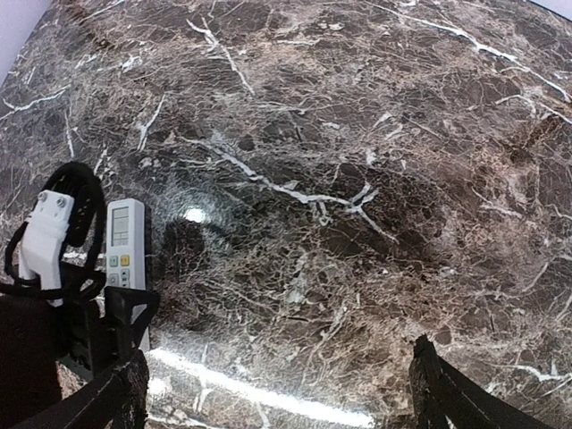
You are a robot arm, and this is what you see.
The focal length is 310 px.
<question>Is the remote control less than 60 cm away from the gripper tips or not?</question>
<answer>Yes.</answer>
